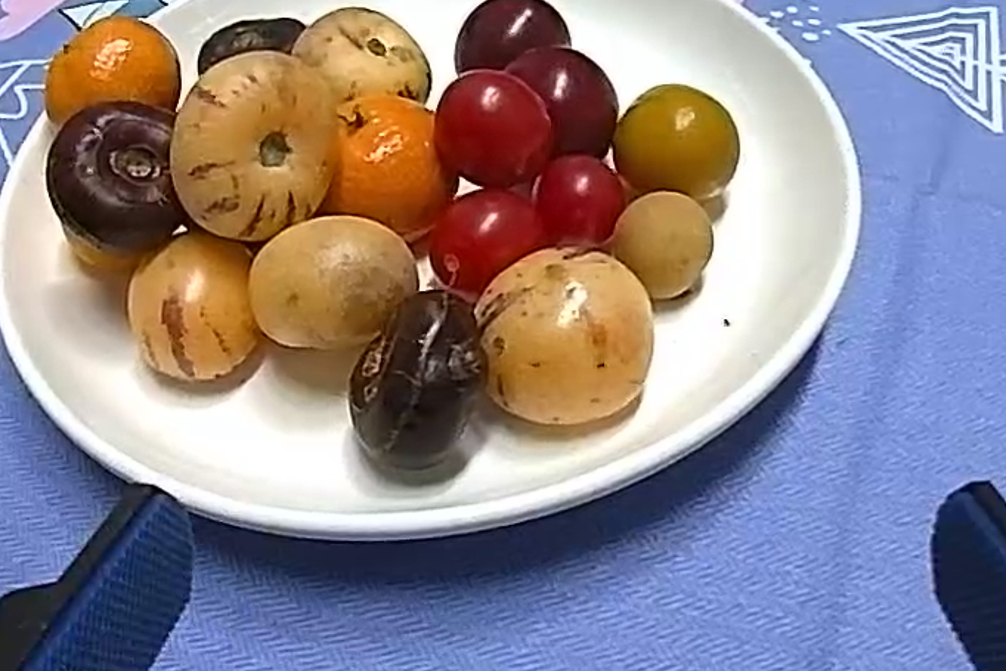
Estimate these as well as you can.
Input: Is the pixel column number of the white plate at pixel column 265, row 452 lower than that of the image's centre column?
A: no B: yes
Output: B
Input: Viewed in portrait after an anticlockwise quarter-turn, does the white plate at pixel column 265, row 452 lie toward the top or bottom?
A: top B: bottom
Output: B
